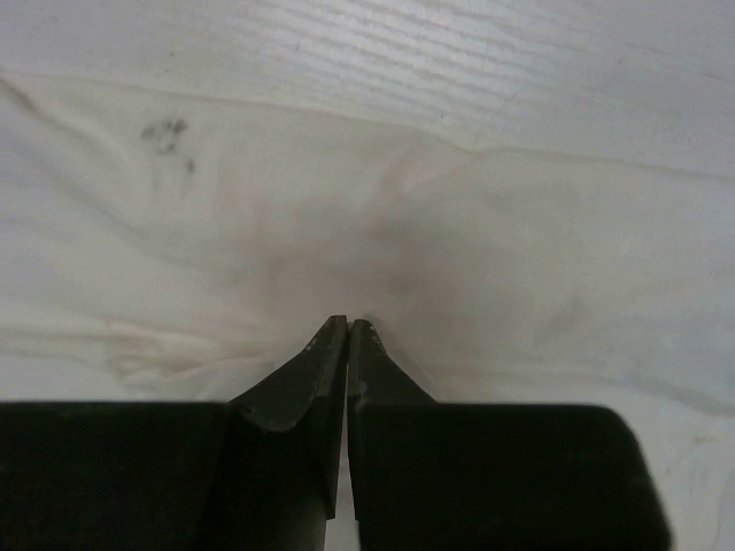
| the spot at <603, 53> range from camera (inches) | 5.9 |
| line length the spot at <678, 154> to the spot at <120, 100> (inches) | 7.9 |
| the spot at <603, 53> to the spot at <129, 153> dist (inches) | 6.8 |
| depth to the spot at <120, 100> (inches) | 6.4 |
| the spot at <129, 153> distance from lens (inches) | 6.5 |
